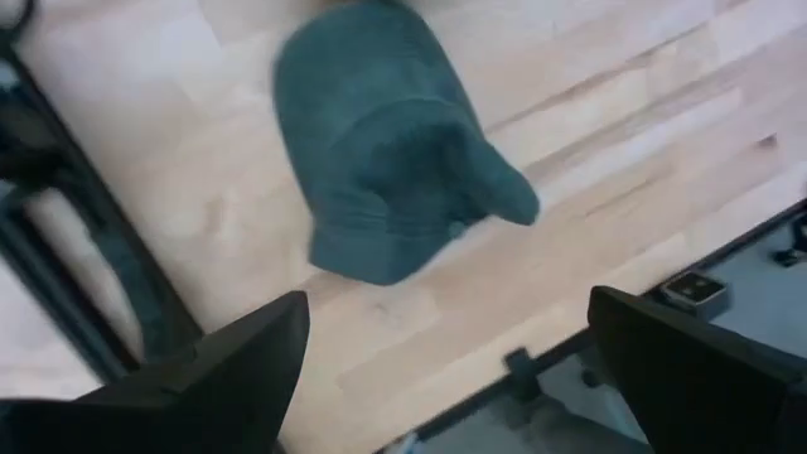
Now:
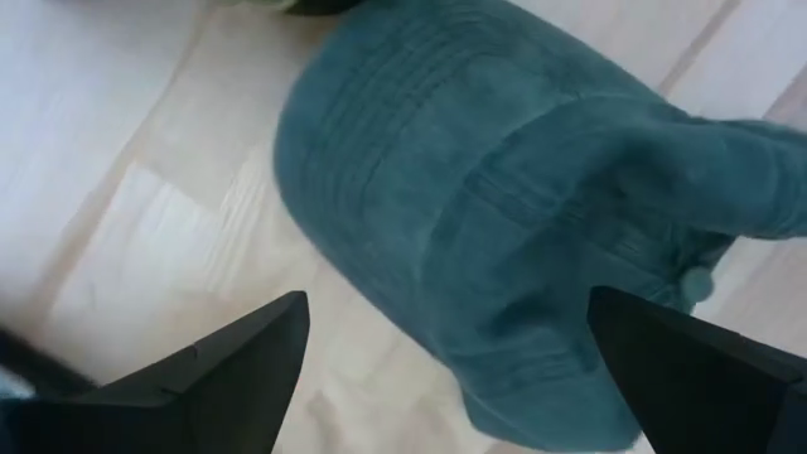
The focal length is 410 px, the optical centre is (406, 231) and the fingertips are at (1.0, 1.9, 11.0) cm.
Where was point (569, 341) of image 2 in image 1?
[388, 211]
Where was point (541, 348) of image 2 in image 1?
[374, 210]
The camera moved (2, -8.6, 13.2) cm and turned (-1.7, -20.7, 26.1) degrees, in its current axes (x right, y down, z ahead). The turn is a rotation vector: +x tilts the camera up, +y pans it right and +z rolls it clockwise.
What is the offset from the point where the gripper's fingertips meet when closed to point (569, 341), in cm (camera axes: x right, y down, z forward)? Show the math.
Match in image 1: (388, 211)
Lens distortion: small
Corrected for the turn = (388, 211) rotated by (1.7, 20.7, -26.1) degrees = (525, 174)
Disparity in y = 174 - 341 = -167 px
Pixels from centre = 174 - 231 = -57 px
Depth = (focal length * move down - pixels from centre * move ahead) / disparity = (410 * (-8.6) - (-57) * 13.2) / (-167) = (-3526 - (-752.4)) / (-167) = -2773.6 / (-167) = 16.6 cm
Right of the camera = (x - centre x) * depth / focal length = (569 - 406) * 16.6 / 410 = 6.6 cm
Down from the camera = (y - centre y) * depth / focal length = (341 - 231) * 16.6 / 410 = 4.5 cm
From the fingertips = (right, down, depth) - fingertips = (6.6, 4.5, 16.6) - (1.0, 1.9, 11.0) = (5.6, 2.6, 5.6) cm
Between the fingers? no
